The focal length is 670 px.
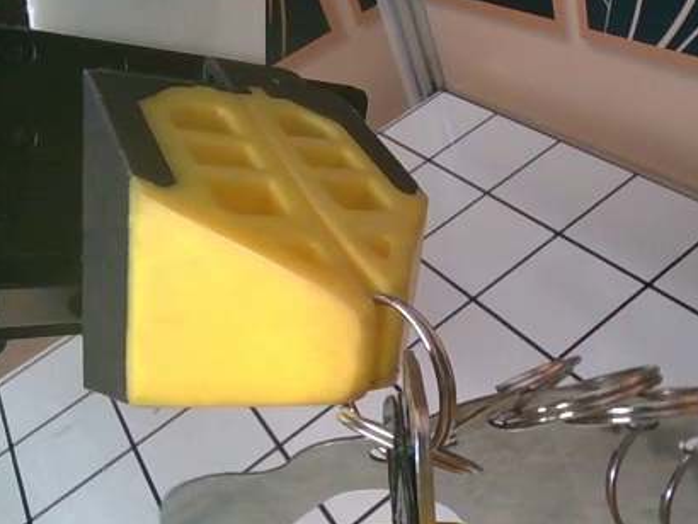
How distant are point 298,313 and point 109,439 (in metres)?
0.57

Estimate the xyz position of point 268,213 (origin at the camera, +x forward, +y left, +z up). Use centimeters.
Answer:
(10.5, 1.2, 0.7)

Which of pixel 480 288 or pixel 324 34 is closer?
pixel 480 288

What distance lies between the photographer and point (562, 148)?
2.205ft

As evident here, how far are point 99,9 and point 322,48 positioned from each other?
0.69 metres

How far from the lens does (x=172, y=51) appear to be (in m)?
0.15

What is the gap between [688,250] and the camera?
52.3 centimetres

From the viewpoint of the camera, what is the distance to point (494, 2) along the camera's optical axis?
0.69 m

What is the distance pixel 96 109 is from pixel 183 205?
30 mm

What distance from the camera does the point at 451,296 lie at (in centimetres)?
57.8

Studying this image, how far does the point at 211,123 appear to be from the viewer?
121 mm

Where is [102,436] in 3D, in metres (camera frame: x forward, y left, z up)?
(0.601, 0.217, -0.155)

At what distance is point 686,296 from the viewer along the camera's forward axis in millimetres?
491

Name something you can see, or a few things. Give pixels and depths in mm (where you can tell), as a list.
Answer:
- small dark key (411, 501): 69 mm
- pinched ring (436, 354)

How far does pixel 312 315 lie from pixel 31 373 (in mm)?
703

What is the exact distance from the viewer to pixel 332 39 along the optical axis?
0.81 metres

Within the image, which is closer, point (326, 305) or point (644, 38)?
point (326, 305)

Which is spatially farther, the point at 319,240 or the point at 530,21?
the point at 530,21
